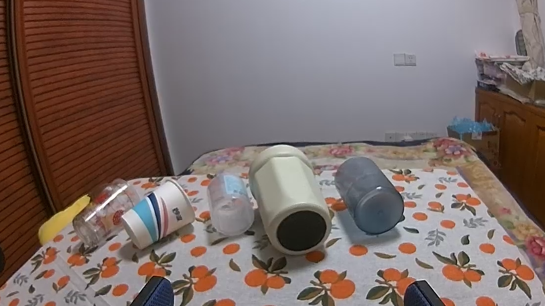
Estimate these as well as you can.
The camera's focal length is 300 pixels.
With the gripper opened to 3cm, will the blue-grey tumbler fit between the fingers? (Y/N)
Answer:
N
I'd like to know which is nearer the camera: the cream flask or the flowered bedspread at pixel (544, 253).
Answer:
The cream flask
